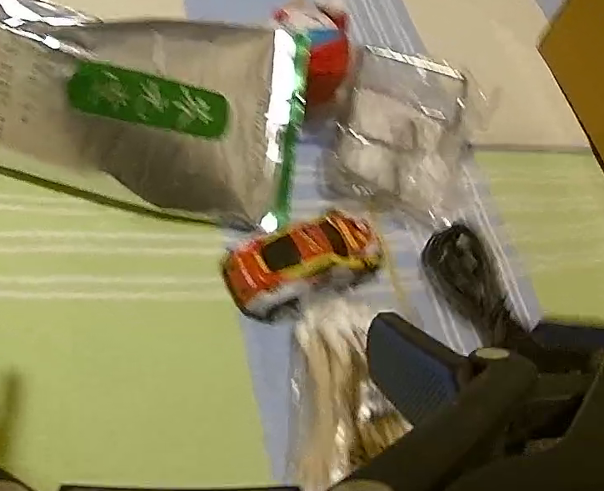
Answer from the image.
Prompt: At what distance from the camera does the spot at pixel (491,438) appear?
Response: The spot at pixel (491,438) sits about 8.2 centimetres away.

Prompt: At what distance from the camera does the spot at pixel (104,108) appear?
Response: The spot at pixel (104,108) sits about 20.7 centimetres away.

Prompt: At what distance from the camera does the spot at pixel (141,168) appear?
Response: The spot at pixel (141,168) sits about 21.9 centimetres away.

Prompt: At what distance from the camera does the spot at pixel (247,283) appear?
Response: The spot at pixel (247,283) sits about 21.5 centimetres away.

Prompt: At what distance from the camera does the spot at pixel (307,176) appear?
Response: The spot at pixel (307,176) sits about 26.7 centimetres away.

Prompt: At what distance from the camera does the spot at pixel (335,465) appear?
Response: The spot at pixel (335,465) sits about 19.3 centimetres away.

